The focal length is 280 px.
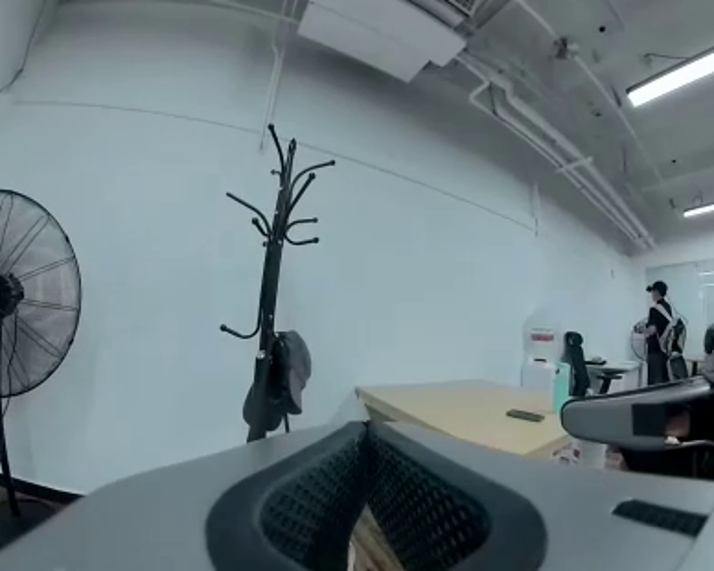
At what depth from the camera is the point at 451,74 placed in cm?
226.3

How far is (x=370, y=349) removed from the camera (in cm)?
172.1

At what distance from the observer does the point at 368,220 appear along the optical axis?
1822 mm

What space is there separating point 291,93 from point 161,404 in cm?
204.9

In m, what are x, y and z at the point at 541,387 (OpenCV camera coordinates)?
(1.666, 0.928, 2.168)

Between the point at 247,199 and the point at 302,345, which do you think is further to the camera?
the point at 247,199

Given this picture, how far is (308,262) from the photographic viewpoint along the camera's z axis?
5.300 ft

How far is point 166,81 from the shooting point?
1.320m

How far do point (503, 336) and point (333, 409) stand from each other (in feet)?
5.309

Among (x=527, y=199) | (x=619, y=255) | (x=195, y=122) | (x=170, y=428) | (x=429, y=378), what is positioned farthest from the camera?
(x=619, y=255)

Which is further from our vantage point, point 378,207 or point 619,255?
point 619,255

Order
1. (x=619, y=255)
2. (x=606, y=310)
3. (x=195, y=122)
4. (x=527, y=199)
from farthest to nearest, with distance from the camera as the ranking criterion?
(x=619, y=255)
(x=606, y=310)
(x=527, y=199)
(x=195, y=122)

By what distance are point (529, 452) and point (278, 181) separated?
69.14 inches

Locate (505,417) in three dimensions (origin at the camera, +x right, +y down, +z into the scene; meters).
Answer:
(0.651, 0.584, 1.081)

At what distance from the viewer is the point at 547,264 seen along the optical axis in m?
2.744

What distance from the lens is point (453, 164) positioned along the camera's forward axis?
88.86 inches

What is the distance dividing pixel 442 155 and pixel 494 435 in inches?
84.29

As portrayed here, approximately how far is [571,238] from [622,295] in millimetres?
2405

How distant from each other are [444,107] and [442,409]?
255.4cm

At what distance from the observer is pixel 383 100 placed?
79.21 inches

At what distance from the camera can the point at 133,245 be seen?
47.98 inches

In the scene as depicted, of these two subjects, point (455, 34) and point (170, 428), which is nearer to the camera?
point (170, 428)

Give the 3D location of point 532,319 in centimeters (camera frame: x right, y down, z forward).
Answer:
(174.1, 33.9, 249.0)
